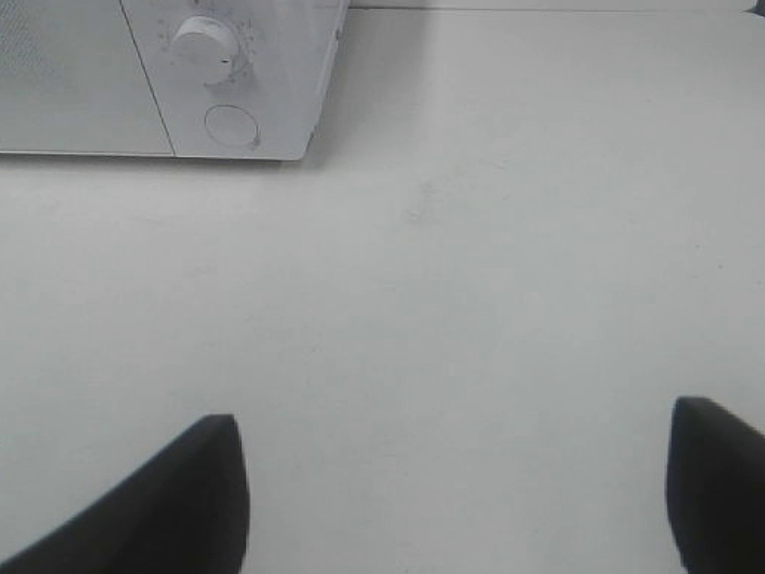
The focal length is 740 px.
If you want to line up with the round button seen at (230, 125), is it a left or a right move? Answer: left
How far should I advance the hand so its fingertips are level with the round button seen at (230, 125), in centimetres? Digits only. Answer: 40.8
